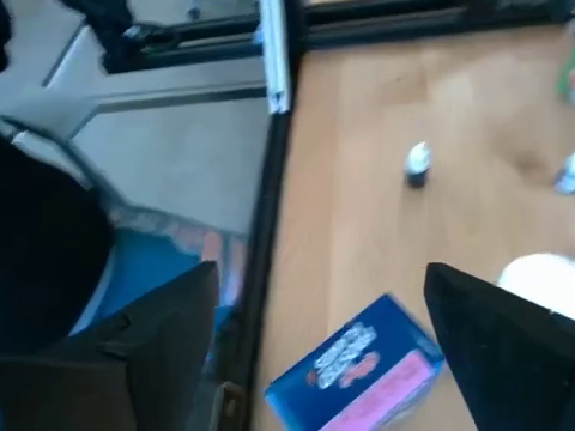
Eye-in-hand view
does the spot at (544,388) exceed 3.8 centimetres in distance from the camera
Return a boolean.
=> true
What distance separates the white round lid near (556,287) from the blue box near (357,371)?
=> about 10.5 centimetres
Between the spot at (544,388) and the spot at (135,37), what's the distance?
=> about 59.8 centimetres
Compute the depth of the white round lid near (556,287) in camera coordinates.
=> about 18.3 centimetres
